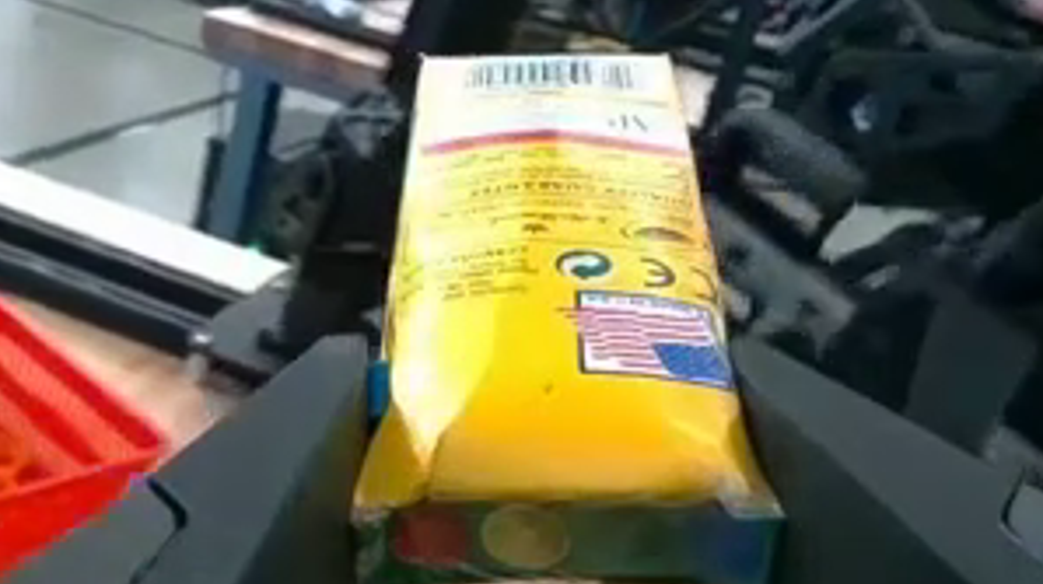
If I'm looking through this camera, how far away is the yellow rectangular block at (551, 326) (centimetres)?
10 centimetres

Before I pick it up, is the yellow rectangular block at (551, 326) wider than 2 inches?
nope

